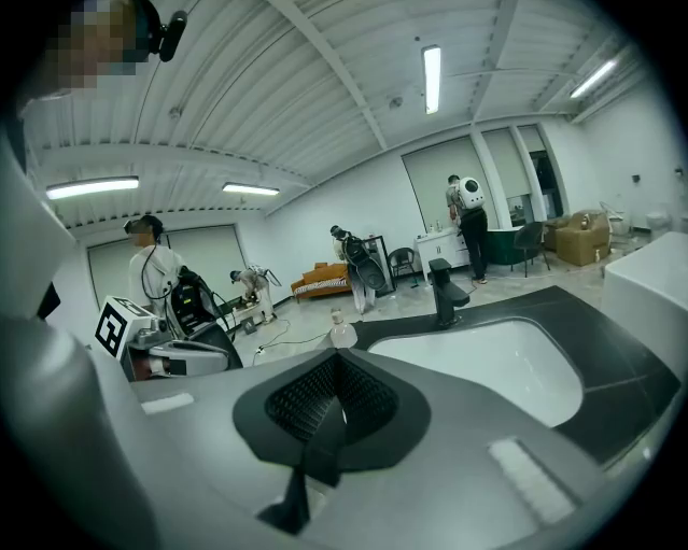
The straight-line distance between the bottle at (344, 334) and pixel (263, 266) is 14.7 ft.
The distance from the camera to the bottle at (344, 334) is 1.5 ft.
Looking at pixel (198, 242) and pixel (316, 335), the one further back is pixel (198, 242).
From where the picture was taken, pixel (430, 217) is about 9.6 ft away.
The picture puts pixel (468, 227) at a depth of 6.3 ft.
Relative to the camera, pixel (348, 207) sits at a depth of 11.5 ft.
